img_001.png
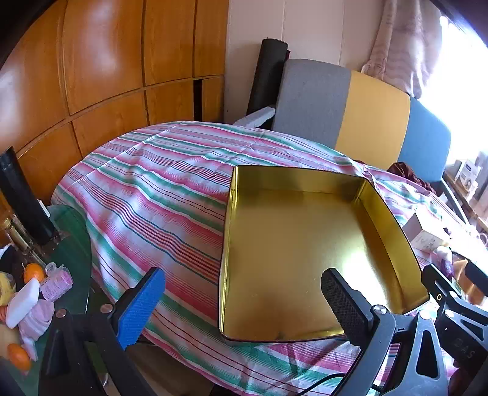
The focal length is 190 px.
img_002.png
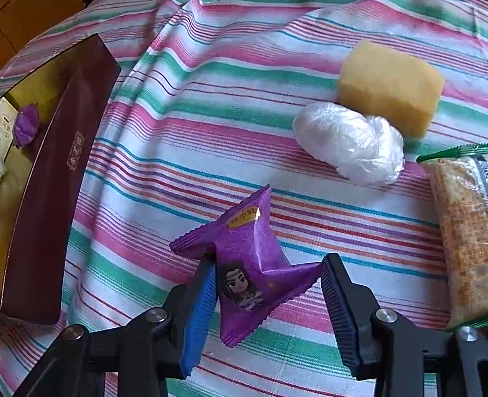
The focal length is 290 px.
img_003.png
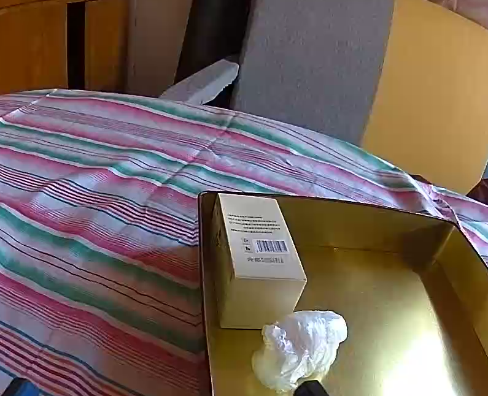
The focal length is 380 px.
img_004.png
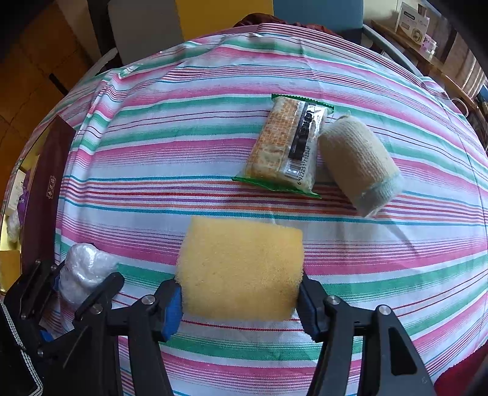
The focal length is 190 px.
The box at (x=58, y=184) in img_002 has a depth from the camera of 18.6 centimeters.
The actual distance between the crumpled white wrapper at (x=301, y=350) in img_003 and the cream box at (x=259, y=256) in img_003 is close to 7.0 centimeters.
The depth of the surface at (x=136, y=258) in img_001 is 23.0 centimeters.
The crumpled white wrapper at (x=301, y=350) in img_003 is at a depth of 21.1 centimeters.
